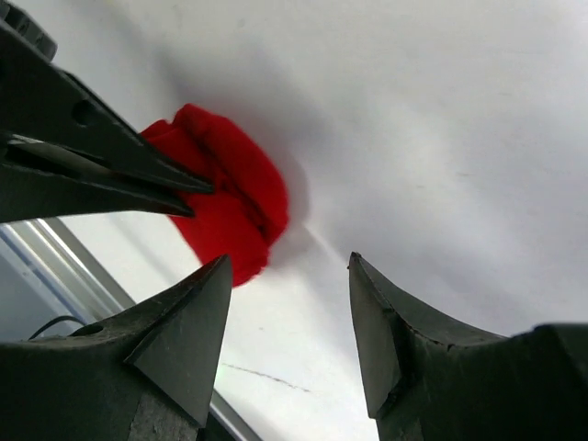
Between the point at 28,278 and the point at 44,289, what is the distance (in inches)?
0.77

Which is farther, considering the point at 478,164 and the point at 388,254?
the point at 388,254

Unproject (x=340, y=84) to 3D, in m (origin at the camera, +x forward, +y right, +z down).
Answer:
(0.153, 0.016, -0.057)

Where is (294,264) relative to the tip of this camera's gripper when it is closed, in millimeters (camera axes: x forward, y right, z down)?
(54, 1, 7)

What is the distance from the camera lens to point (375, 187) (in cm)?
16.5

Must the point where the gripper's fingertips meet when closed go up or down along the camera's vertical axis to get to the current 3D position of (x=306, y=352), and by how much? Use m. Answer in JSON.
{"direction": "down", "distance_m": 0.067}

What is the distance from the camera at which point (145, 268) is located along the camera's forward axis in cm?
26.1

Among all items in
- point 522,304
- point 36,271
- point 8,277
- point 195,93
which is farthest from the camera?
point 8,277

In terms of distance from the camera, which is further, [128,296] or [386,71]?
[128,296]

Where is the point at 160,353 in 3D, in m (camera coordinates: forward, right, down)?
(0.077, -0.030, 0.029)

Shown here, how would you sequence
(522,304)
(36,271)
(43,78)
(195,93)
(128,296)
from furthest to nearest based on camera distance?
(36,271) > (128,296) > (195,93) > (522,304) > (43,78)

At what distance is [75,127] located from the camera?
0.103 metres

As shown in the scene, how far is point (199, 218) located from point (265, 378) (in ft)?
0.486

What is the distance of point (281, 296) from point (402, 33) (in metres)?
0.152

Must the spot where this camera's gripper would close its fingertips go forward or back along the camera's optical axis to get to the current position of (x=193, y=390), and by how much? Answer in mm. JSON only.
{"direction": "back", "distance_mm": 51}

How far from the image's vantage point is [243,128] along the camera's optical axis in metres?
0.180

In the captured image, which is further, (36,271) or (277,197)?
(36,271)

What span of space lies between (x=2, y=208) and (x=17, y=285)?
1.067ft

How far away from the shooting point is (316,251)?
19.4 cm

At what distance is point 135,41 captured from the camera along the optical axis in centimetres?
18.5

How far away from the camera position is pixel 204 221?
168 millimetres

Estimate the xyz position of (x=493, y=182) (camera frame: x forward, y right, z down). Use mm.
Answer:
(144, 77, -15)

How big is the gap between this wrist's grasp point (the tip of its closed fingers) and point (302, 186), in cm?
4.7

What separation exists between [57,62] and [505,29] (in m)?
0.236

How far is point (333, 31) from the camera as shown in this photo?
0.145 m

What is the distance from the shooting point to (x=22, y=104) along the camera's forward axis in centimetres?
8.4

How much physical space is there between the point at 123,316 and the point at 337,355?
159mm
